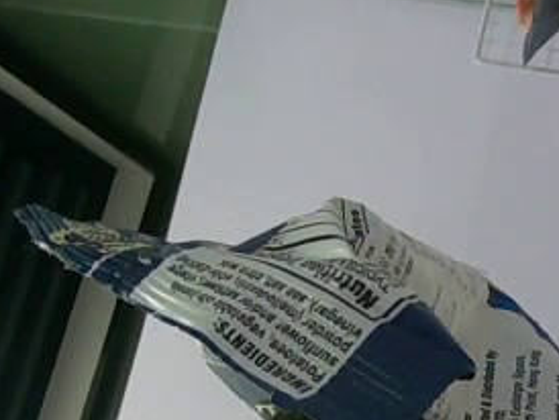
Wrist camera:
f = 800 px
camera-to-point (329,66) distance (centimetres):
107.2
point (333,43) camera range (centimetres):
107.8
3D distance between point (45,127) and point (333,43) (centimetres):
180.1
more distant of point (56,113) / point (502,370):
point (56,113)
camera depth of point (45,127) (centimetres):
268.0
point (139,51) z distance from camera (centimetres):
261.3
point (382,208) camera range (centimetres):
99.7
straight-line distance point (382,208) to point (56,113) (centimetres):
186.3
